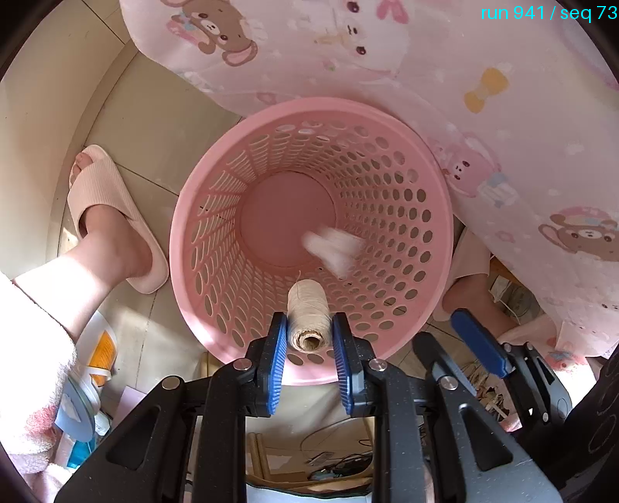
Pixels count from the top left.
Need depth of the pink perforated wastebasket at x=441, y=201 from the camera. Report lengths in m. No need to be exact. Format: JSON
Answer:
{"result_m": 0.18}
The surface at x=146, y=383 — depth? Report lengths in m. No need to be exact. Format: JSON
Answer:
{"result_m": 0.41}
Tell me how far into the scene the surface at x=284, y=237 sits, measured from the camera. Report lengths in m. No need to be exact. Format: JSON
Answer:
{"result_m": 0.38}
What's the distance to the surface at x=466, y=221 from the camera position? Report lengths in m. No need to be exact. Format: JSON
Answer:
{"result_m": 0.21}
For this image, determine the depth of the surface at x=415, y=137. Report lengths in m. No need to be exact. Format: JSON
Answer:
{"result_m": 0.16}
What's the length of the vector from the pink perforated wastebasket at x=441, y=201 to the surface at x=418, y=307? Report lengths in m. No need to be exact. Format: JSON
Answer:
{"result_m": 0.11}
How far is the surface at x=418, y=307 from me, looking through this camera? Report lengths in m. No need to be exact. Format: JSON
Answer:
{"result_m": 0.22}
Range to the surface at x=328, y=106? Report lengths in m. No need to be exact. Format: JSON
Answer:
{"result_m": 0.14}
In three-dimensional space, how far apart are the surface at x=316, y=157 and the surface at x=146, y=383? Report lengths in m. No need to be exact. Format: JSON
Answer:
{"result_m": 0.59}
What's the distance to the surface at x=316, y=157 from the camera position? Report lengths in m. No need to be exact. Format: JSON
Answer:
{"result_m": 0.27}
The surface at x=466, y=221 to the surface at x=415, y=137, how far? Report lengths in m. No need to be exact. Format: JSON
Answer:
{"result_m": 0.11}
